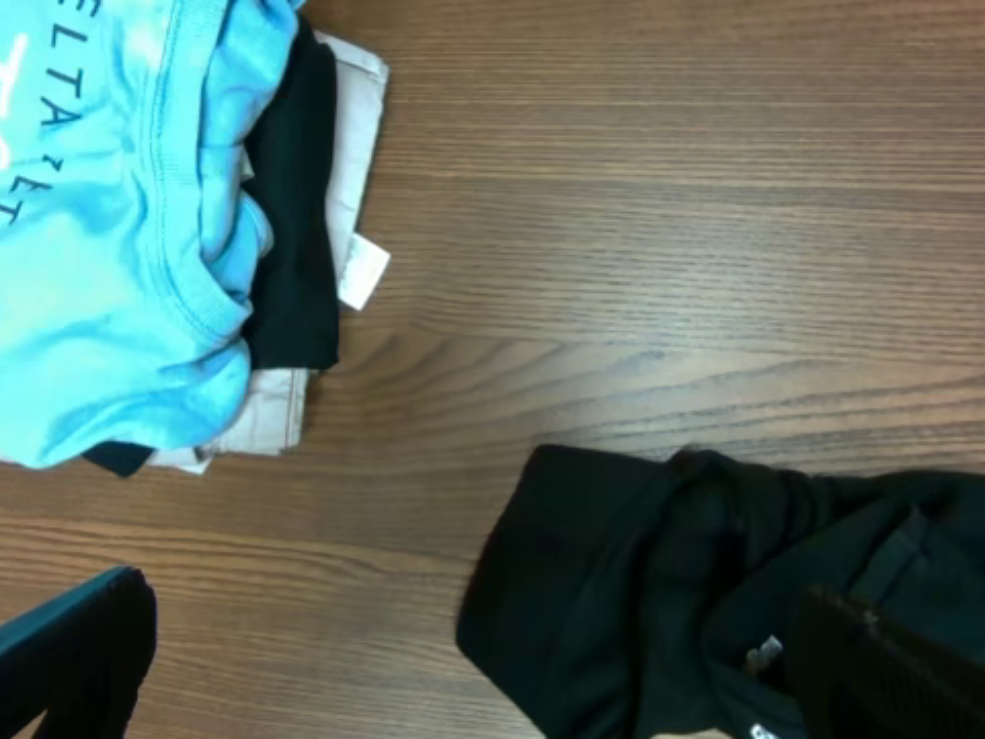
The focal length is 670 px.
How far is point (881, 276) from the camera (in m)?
0.357
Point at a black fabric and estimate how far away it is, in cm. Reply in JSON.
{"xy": [290, 329], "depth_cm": 32.0}
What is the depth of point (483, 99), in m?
0.375
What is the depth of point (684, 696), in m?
0.324
